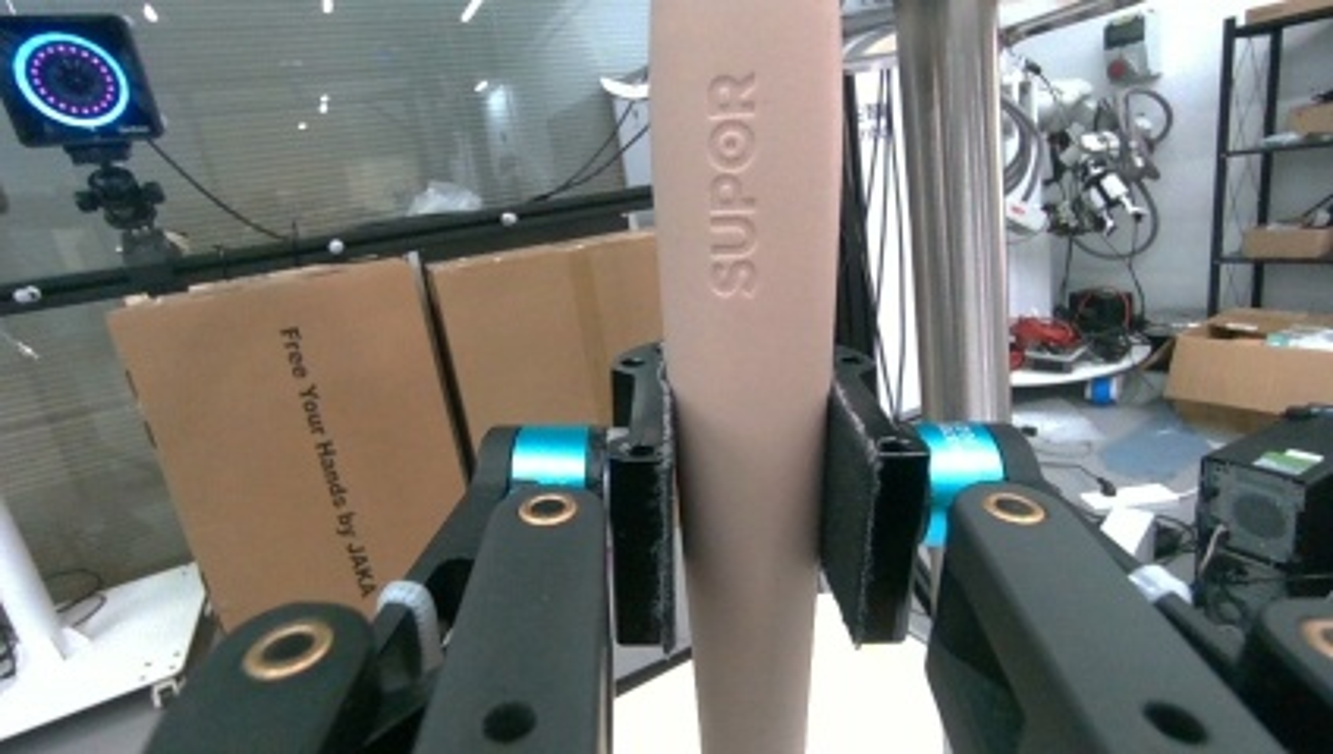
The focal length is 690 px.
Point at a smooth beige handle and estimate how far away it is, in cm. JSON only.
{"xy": [746, 64], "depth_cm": 7.6}
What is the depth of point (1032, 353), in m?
2.567
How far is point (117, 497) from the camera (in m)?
2.233
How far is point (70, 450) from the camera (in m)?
2.154
